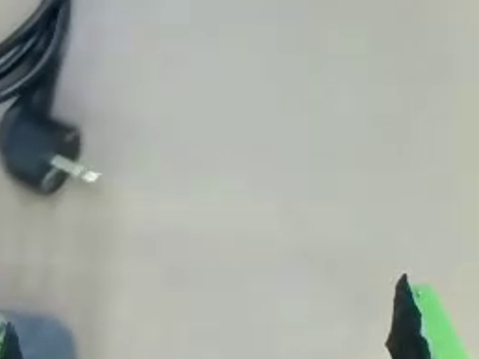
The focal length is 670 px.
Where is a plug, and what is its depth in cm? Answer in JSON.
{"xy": [39, 147], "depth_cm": 31.1}
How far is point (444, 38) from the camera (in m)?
0.345
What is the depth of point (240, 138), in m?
0.344
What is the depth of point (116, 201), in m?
0.343
